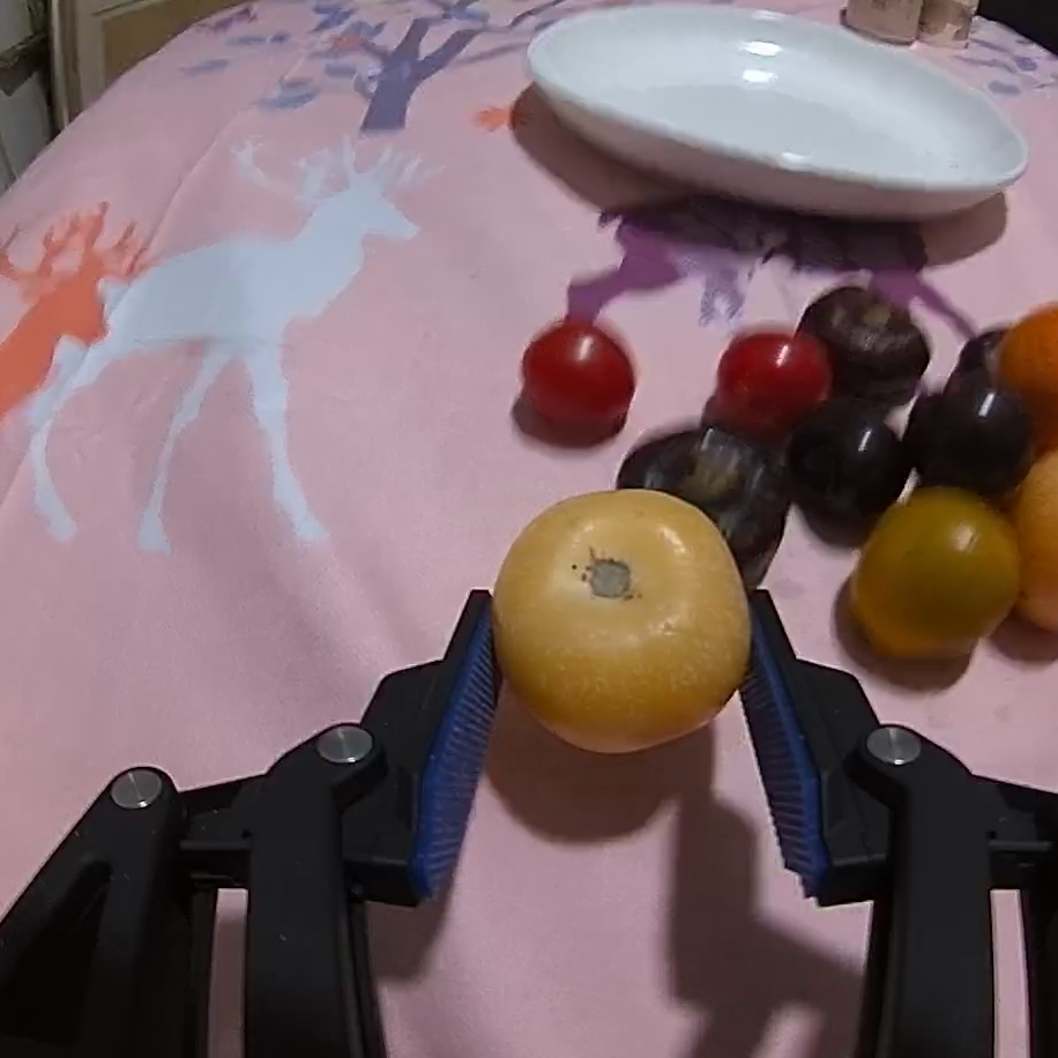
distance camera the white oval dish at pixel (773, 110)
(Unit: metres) 0.351 metres
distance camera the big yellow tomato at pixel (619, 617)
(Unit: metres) 0.102 metres
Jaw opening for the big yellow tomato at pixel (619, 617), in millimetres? 40 millimetres
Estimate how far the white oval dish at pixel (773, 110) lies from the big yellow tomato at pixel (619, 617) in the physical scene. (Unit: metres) 0.332 metres
